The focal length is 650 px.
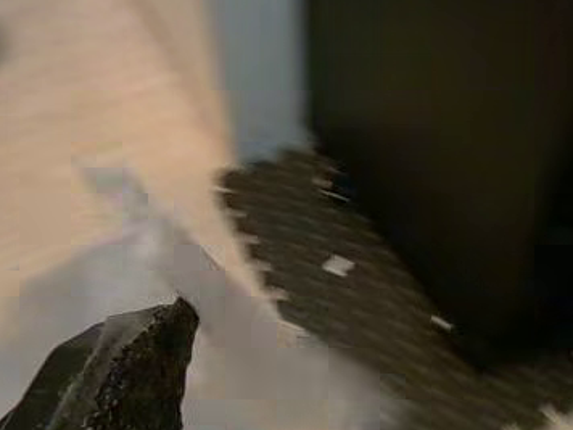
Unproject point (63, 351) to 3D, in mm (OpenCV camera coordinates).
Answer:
(-30, 19, 89)

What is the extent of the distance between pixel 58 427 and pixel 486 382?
31.89 inches

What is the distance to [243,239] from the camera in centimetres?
97.1

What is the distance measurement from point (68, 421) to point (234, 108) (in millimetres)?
932

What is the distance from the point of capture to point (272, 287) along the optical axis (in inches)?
36.25

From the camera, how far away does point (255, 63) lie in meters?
0.937

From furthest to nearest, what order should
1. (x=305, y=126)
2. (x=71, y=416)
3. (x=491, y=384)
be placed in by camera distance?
(x=305, y=126)
(x=491, y=384)
(x=71, y=416)

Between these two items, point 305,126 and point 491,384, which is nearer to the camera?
point 491,384

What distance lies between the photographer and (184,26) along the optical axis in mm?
985

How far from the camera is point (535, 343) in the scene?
820 mm

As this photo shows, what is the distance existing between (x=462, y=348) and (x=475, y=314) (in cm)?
8.2

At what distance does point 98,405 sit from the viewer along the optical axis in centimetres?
7.3

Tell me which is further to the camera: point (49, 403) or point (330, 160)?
point (330, 160)

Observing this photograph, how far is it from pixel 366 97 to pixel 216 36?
225 mm

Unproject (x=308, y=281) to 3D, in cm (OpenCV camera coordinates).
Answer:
(3.1, 9.4, 91.6)

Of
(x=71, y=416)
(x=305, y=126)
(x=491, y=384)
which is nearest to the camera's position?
(x=71, y=416)

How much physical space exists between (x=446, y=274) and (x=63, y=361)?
0.743 meters

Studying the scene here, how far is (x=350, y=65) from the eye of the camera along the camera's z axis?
81.9 centimetres

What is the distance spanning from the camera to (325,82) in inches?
35.29

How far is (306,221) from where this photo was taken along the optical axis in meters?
0.974

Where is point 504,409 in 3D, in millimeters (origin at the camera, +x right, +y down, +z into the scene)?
(273, 244, 787)

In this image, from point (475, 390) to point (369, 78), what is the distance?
1.346 ft

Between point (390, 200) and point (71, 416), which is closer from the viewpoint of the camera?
point (71, 416)
